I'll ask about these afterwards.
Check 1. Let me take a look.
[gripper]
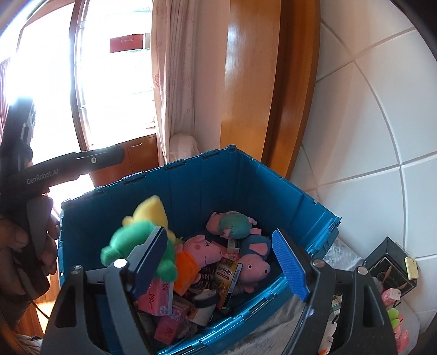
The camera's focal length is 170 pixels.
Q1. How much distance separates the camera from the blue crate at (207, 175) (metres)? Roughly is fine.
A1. Approx. 0.53m

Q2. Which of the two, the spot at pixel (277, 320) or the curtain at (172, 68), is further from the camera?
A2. The curtain at (172, 68)

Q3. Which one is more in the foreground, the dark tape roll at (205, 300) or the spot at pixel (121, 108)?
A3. The dark tape roll at (205, 300)

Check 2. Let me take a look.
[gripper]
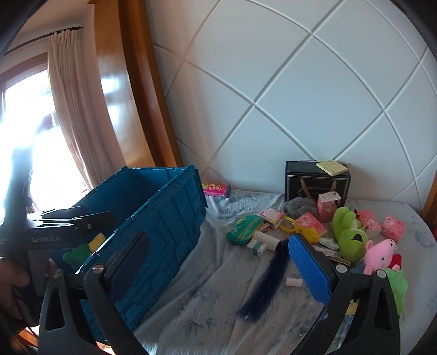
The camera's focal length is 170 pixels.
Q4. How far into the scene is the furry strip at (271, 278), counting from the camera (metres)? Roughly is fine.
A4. Approx. 0.44m

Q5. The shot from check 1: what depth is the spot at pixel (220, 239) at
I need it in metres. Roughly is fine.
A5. Approx. 0.58m

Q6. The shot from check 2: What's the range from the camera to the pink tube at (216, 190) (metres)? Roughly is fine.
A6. Approx. 0.86m

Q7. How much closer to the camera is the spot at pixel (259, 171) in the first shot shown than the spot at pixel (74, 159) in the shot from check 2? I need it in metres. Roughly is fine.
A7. 0.54m

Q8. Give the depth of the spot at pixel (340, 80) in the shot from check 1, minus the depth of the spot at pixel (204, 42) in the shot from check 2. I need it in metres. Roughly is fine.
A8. -0.15m

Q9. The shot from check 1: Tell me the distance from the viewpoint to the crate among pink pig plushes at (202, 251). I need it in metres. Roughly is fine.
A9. Approx. 0.43m

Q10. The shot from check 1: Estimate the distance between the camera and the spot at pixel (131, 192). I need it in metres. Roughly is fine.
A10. Approx. 0.39m

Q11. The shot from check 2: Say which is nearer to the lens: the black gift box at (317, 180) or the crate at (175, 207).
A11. The crate

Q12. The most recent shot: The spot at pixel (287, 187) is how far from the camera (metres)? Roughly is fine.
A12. Approx. 0.65m

